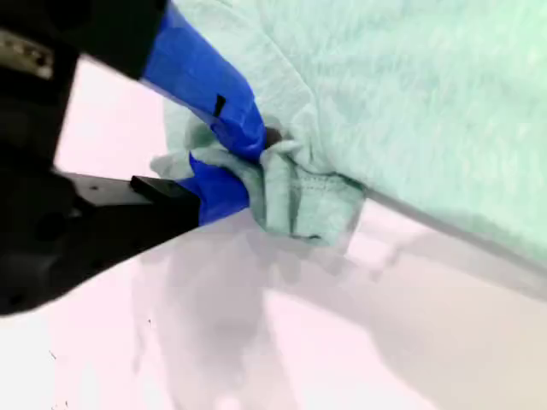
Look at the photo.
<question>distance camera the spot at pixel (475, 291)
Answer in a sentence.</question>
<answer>The distance from the camera to the spot at pixel (475, 291) is 6.0 cm.</answer>
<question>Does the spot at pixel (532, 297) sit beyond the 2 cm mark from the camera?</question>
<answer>yes</answer>
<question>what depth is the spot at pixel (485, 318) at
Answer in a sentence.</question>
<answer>Looking through the camera, the spot at pixel (485, 318) is about 5.9 cm away.</answer>
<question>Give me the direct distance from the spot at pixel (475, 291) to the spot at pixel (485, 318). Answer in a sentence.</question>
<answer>The estimated distance from the spot at pixel (485, 318) to the spot at pixel (475, 291) is 0.5 cm.</answer>
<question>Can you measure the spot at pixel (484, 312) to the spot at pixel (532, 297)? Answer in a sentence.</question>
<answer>From the spot at pixel (484, 312) to the spot at pixel (532, 297) it is 0.8 cm.</answer>
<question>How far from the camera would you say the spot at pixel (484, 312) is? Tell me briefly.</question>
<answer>The spot at pixel (484, 312) sits 5.9 cm from the camera.</answer>
